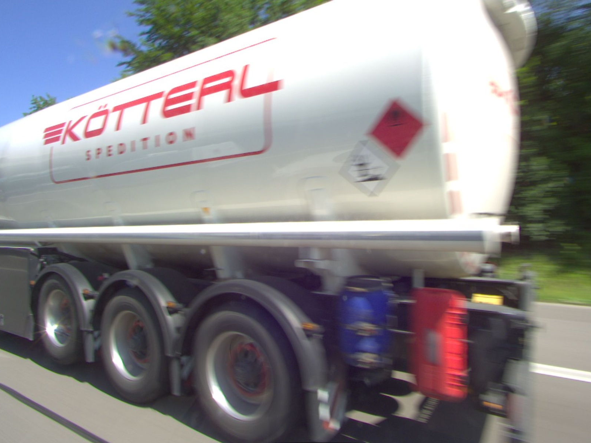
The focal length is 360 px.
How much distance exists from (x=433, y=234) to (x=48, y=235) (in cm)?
429

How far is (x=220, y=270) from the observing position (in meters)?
3.55

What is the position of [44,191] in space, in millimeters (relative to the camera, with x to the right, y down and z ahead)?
(-2842, -321, 4293)

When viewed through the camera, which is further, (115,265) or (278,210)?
(115,265)

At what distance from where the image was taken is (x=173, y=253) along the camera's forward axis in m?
3.62

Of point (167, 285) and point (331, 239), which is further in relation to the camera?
point (167, 285)

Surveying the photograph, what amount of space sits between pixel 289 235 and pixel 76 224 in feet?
10.2

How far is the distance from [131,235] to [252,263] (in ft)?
3.79

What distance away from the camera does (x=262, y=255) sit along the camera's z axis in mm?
2944

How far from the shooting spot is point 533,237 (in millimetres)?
1546

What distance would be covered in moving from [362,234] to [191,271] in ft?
6.29

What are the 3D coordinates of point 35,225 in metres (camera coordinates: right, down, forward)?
(-3.63, 0.06, 5.27)

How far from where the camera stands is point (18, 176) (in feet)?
15.6

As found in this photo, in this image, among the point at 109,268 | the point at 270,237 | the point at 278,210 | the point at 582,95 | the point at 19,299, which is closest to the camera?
the point at 582,95

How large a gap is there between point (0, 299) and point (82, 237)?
2.20 m

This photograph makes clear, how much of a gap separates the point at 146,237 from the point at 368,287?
7.54 ft

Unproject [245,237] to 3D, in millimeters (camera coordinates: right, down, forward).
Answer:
(-340, 110, 2530)

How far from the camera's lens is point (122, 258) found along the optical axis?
4217 mm

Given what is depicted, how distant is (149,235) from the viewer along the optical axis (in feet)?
10.4

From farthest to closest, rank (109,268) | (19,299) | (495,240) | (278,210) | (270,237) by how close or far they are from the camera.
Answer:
(19,299), (109,268), (278,210), (270,237), (495,240)

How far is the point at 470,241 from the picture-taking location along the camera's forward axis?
167 centimetres

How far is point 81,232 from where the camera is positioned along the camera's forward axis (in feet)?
12.6

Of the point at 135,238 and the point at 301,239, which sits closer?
the point at 301,239
